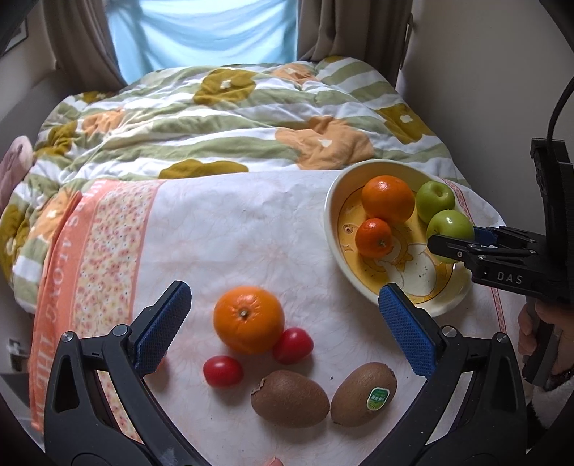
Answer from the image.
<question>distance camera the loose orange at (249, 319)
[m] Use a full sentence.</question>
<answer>Along the camera's viewing axis, the loose orange at (249, 319) is 0.153 m out.</answer>
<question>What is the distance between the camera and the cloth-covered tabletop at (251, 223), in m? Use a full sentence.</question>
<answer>The estimated depth of the cloth-covered tabletop at (251, 223) from the camera is 0.244 m.</answer>
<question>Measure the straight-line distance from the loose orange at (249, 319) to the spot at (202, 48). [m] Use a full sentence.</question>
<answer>Measured in 3D, the distance from the loose orange at (249, 319) to the spot at (202, 48) is 1.440 m.</answer>
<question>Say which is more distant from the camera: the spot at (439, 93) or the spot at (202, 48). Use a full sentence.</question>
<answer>Seen from the camera, of the spot at (439, 93) and the spot at (202, 48) the further one is the spot at (202, 48).</answer>
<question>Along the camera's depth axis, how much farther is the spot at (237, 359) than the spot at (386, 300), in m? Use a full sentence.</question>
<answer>The distance from the camera to the spot at (237, 359) exceeds that to the spot at (386, 300) by 0.076 m.</answer>
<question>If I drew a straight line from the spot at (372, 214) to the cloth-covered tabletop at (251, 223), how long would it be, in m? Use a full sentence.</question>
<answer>The distance of the spot at (372, 214) from the cloth-covered tabletop at (251, 223) is about 0.131 m.</answer>
